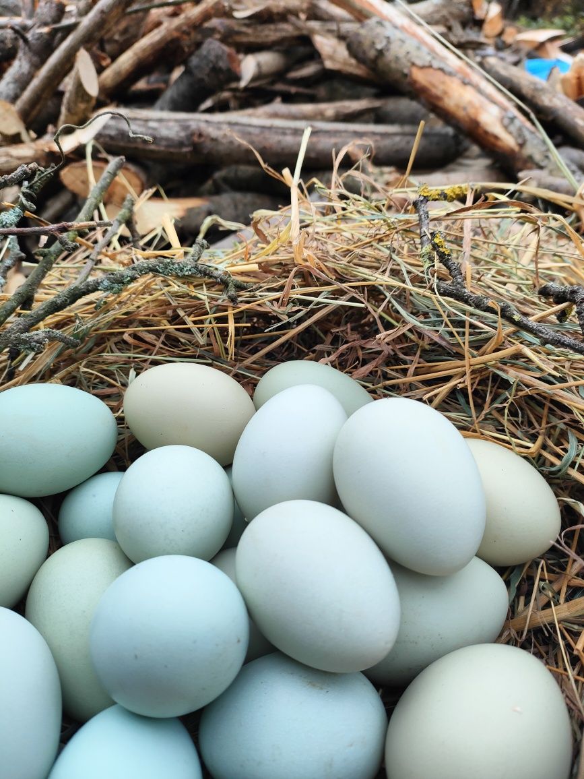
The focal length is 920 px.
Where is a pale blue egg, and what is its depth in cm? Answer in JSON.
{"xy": [89, 509], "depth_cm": 36.0}
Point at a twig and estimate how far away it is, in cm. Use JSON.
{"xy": [108, 236], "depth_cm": 44.8}
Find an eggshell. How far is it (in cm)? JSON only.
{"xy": [73, 616], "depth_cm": 32.2}
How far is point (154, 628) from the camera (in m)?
0.293
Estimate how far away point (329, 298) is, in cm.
41.5
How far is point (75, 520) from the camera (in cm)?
36.1
